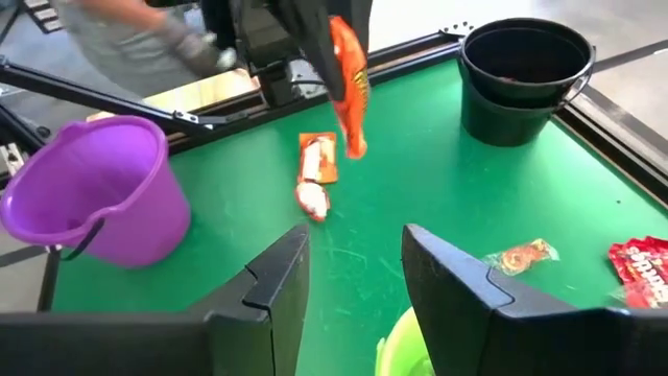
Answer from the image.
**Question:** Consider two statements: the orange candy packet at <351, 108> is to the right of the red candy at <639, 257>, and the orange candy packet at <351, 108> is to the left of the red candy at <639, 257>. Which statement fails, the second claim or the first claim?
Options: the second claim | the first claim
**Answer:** the first claim

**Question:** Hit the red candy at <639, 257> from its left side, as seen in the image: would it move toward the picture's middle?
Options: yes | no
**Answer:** no

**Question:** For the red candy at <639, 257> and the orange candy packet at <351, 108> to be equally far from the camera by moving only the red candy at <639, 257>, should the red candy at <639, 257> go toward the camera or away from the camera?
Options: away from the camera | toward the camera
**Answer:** toward the camera

